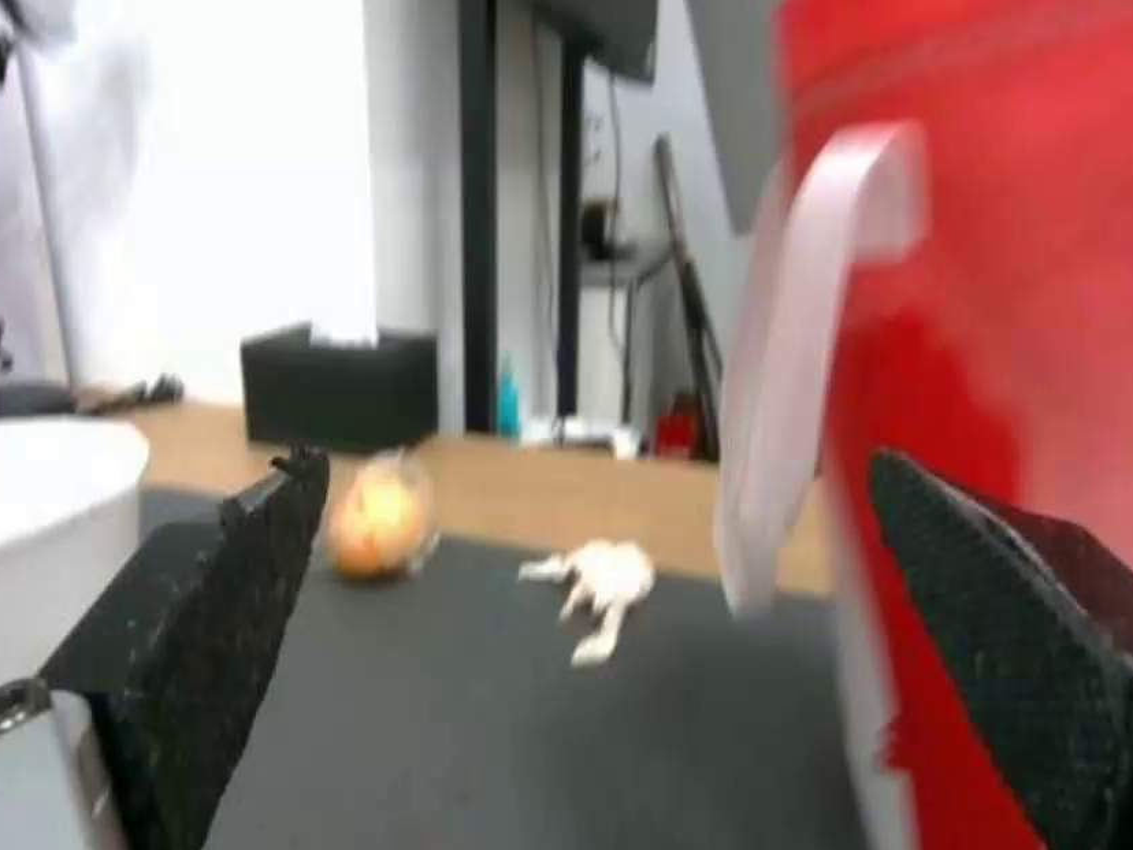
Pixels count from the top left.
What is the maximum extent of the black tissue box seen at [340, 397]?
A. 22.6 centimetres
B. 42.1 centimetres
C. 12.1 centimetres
A.
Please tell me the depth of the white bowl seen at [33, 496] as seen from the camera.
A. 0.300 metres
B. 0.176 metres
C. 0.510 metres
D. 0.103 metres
C.
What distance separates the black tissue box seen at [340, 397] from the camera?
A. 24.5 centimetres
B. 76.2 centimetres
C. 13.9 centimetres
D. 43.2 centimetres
B.
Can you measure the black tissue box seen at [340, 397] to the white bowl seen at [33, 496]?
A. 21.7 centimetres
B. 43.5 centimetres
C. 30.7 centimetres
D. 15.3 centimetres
C.
